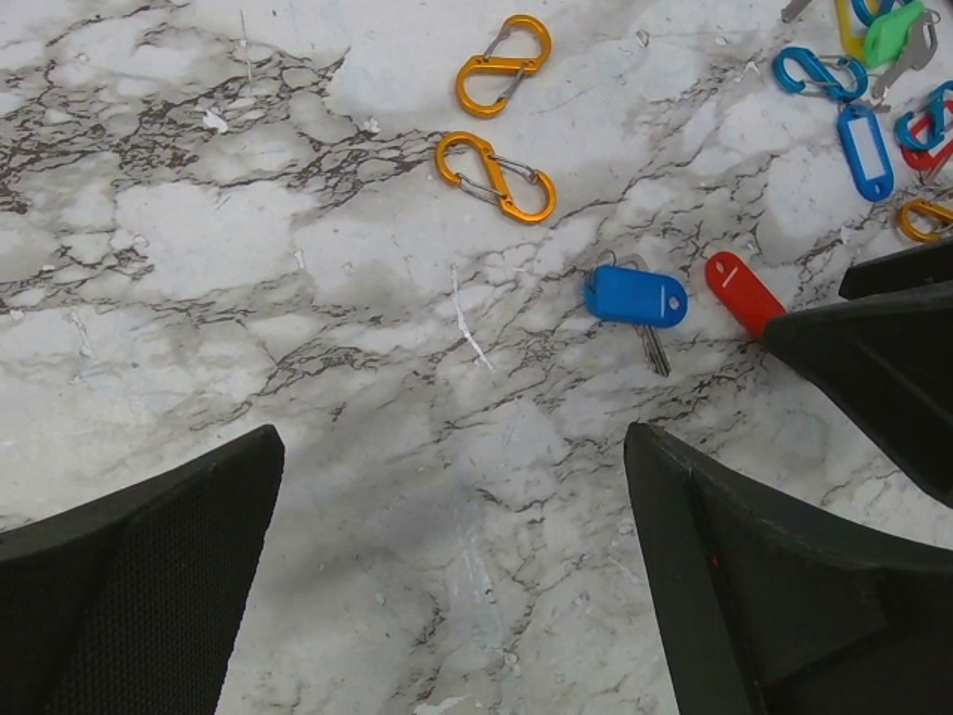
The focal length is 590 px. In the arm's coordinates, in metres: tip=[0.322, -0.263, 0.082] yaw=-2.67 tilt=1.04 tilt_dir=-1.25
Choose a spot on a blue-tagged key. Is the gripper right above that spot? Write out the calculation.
Blue-tagged key: at (620, 294)
Where the gripper would land: (413, 442)
Gap right in the image ≈ 0.081 m
Gap up in the image ≈ 0.060 m
Image right, in the arm's axes = (cos(yaw), sin(yaw)) = (cos(-2.67), sin(-2.67)) = (-0.891, -0.454)
Image up, in the arm's axes = (-sin(yaw), cos(yaw)) = (0.454, -0.891)
Move = gap right × image right + gap up × image up = 0.081 × (-0.891, -0.454) + 0.060 × (0.454, -0.891) = (-0.045, -0.090) m
New position = tip + move = (0.322, -0.263) + (-0.045, -0.090) = (0.277, -0.353) m
Distance to move = √((-0.045)² + (-0.090)²) = 0.101 m
Lined up (within 0.02 m)? 0.101 ≥ 0.02, so no
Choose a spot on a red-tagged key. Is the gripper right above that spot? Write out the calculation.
Red-tagged key: at (746, 297)
Where the gripper would land: (413, 442)
Gap right in the image ≈ 0.143 m
Gap up in the image ≈ 0.063 m
Image right, in the arm's axes = (cos(yaw), sin(yaw)) = (cos(-2.67), sin(-2.67)) = (-0.891, -0.454)
Image up, in the arm's axes = (-sin(yaw), cos(yaw)) = (0.454, -0.891)
Move = gap right × image right + gap up × image up = 0.143 × (-0.891, -0.454) + 0.063 × (0.454, -0.891) = (-0.099, -0.121) m
New position = tip + move = (0.322, -0.263) + (-0.099, -0.121) = (0.223, -0.384) m
Distance to move = √((-0.099)² + (-0.121)²) = 0.156 m
Lined up (within 0.02 m)? 0.156 ≥ 0.02, so no
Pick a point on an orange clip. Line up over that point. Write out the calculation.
Orange clip: at (498, 192)
Where the gripper would land: (413, 442)
Gap right in the image ≈ 0.030 m
Gap up in the image ≈ 0.096 m
Image right, in the arm's axes = (cos(yaw), sin(yaw)) = (cos(-2.67), sin(-2.67)) = (-0.891, -0.454)
Image up, in the arm's axes = (-sin(yaw), cos(yaw)) = (0.454, -0.891)
Move = gap right × image right + gap up × image up = 0.030 × (-0.891, -0.454) + 0.096 × (0.454, -0.891) = (0.017, -0.099) m
New position = tip + move = (0.322, -0.263) + (0.017, -0.099) = (0.339, -0.362) m
Distance to move = √(0.017² + (-0.099)²) = 0.100 m
Lined up before the move (within 0.02 m)? 0.100 ≥ 0.02, so no
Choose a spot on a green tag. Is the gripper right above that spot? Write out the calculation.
Green tag: at (885, 40)
Where the gripper would land: (413, 442)
Gap right in the image ≈ 0.227 m
Gap up in the image ≈ 0.195 m
Image right, in the arm's axes = (cos(yaw), sin(yaw)) = (cos(-2.67), sin(-2.67)) = (-0.891, -0.454)
Image up, in the arm's axes = (-sin(yaw), cos(yaw)) = (0.454, -0.891)
Move = gap right × image right + gap up × image up = 0.227 × (-0.891, -0.454) + 0.195 × (0.454, -0.891) = (-0.114, -0.277) m
New position = tip + move = (0.322, -0.263) + (-0.114, -0.277) = (0.208, -0.540) m
Distance to move = √((-0.114)² + (-0.277)²) = 0.300 m
Lined up (within 0.02 m)? 0.300 ≥ 0.02, so no
